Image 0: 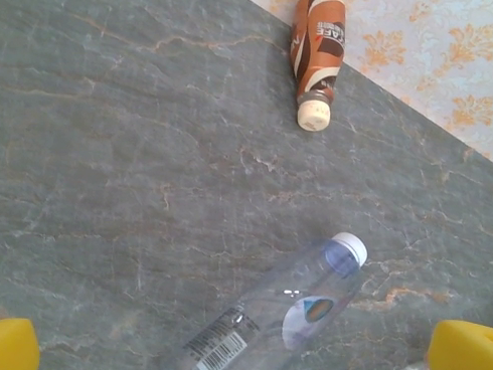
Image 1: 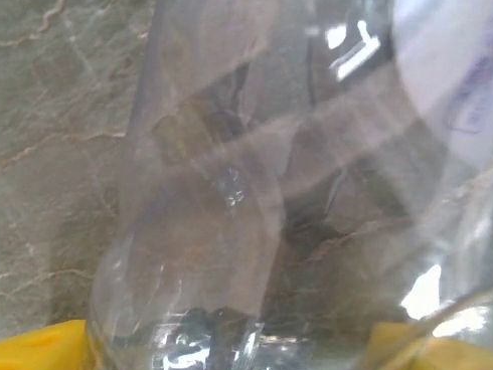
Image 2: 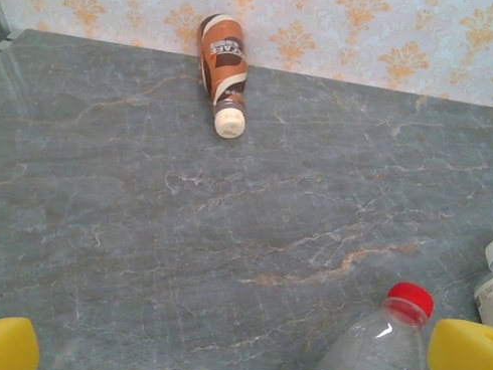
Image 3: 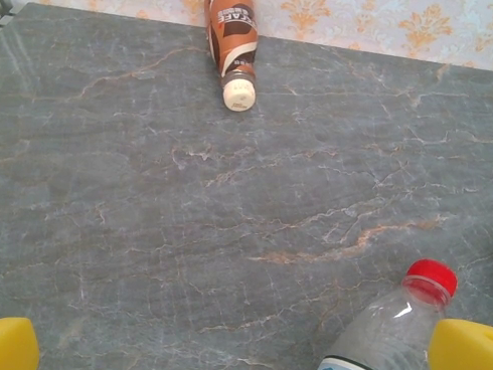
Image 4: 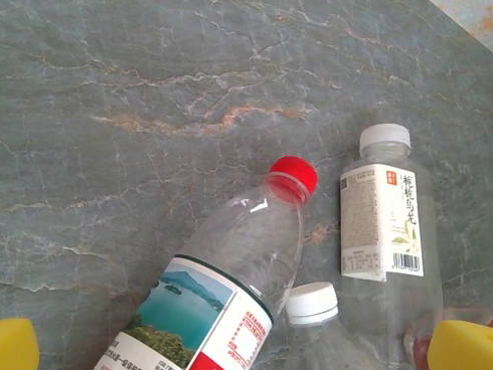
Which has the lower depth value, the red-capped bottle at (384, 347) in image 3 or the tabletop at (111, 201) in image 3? The red-capped bottle
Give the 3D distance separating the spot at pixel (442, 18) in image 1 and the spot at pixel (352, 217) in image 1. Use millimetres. Approx. 43 mm
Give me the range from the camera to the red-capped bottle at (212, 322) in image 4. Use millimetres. Approx. 181 mm
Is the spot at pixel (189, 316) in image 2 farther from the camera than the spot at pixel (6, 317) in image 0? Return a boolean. True
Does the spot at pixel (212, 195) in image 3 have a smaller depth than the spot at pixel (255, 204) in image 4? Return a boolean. False
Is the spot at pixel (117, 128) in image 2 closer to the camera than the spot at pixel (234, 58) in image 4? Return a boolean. False
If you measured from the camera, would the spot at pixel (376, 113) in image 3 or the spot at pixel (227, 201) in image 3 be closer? The spot at pixel (227, 201) in image 3
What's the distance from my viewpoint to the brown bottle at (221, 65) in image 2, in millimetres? Approx. 445 mm
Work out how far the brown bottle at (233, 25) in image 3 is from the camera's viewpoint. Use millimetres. Approx. 425 mm
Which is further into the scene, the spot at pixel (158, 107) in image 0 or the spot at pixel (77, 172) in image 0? The spot at pixel (158, 107) in image 0
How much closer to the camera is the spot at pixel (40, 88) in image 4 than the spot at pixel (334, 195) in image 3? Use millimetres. 145 mm
